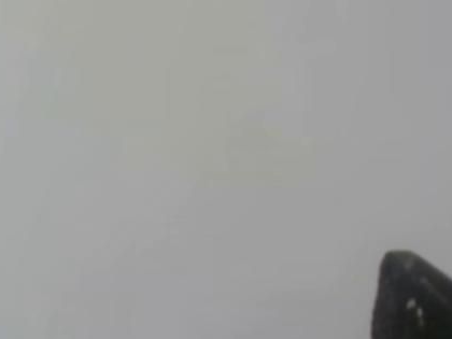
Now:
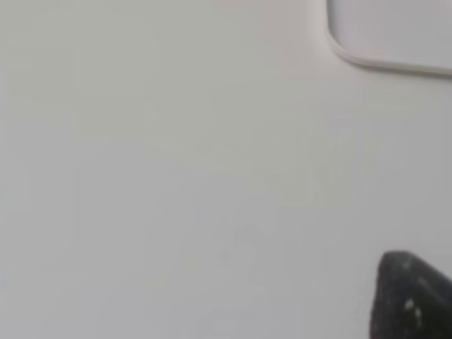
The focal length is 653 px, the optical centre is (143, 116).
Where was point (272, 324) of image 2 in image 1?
[142, 191]
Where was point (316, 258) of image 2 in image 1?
[185, 115]
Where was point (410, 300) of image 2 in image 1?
on the gripper
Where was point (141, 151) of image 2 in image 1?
out of view
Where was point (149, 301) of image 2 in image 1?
[10, 189]
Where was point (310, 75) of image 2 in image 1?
out of view
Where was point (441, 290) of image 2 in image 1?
on the gripper
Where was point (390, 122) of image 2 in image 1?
out of view
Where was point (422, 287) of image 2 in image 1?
on the gripper
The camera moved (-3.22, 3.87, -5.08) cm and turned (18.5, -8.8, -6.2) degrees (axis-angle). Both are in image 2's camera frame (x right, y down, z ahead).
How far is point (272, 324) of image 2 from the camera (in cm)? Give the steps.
Match in image 1: (142, 191)
Lens distortion: small
Without the rotation = (142, 191) rotated by (-18.5, 8.8, 6.2) degrees = (227, 429)
Shift in y = 429 - 324 = 105 px
Pixels from centre = 429 - 116 = 313 px
Depth = (focal length * move down - pixels from centre * move ahead) / shift = (653 * 3.87 - 313 * (-5.08)) / 105 = (2527.11 - (-1590.04)) / 105 = 4117.15 / 105 = 39.2 cm
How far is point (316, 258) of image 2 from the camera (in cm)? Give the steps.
Match in image 1: (185, 115)
Lens distortion: small
Without the rotation = (185, 115) rotated by (-18.5, 8.8, 6.2) degrees = (281, 347)
Shift in y = 347 - 258 = 89 px
Pixels from centre = 347 - 116 = 231 px
Depth = (focal length * move down - pixels from centre * move ahead) / shift = (653 * 3.87 - 231 * (-5.08)) / 89 = (2527.11 - (-1173.48)) / 89 = 3700.59 / 89 = 41.6 cm
